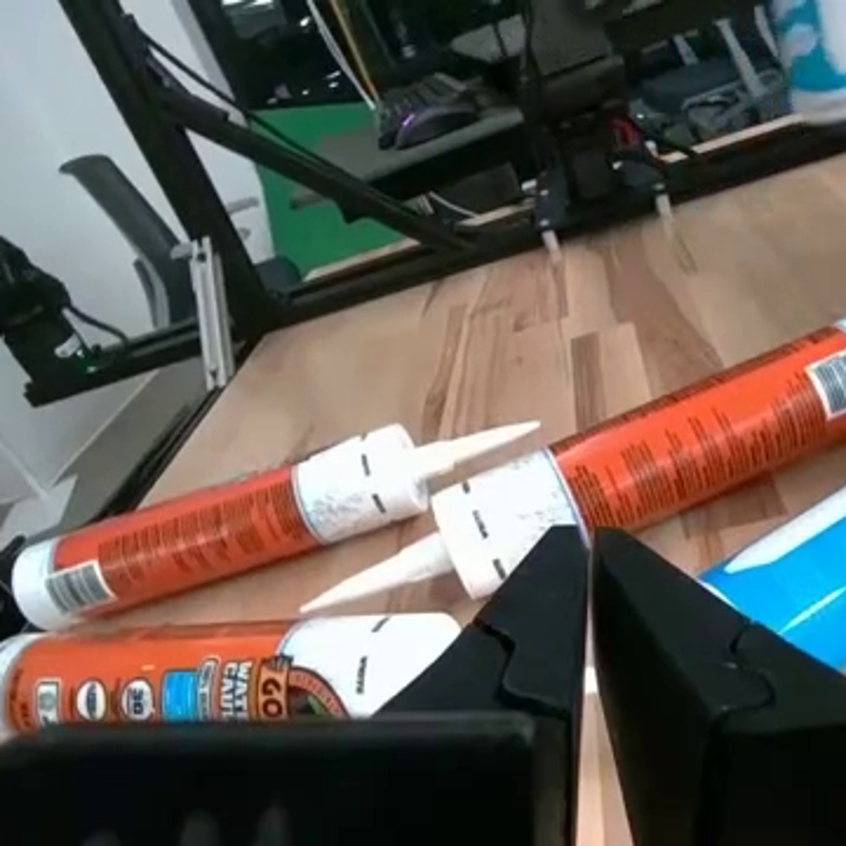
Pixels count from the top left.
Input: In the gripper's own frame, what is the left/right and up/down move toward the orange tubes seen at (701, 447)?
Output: It's 6 centimeters to the right and 7 centimeters down in the gripper's frame.
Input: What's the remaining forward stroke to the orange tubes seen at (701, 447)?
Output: 20 centimeters more.
